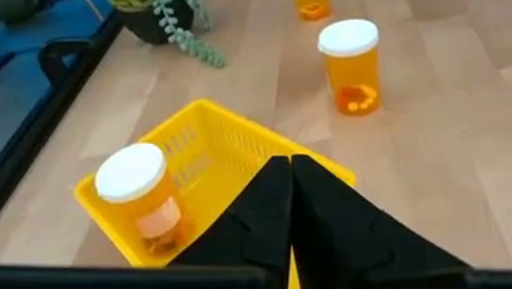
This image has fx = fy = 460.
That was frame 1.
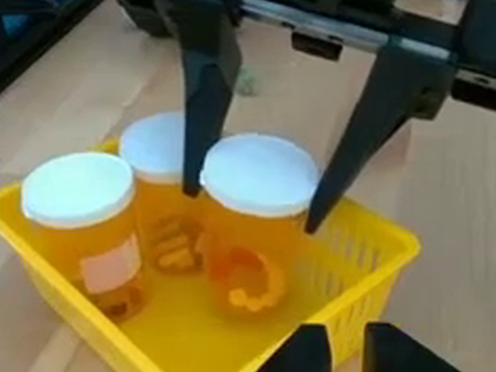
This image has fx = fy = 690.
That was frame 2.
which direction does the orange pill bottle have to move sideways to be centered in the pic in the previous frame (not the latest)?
right
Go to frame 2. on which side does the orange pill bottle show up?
left
